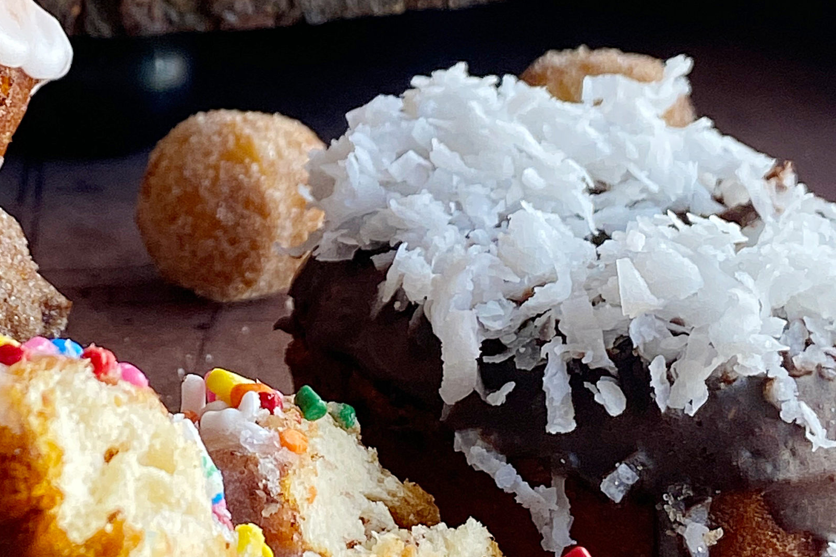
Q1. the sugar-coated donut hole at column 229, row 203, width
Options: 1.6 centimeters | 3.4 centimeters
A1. 3.4 centimeters

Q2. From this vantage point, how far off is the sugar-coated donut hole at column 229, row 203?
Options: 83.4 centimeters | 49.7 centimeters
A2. 49.7 centimeters

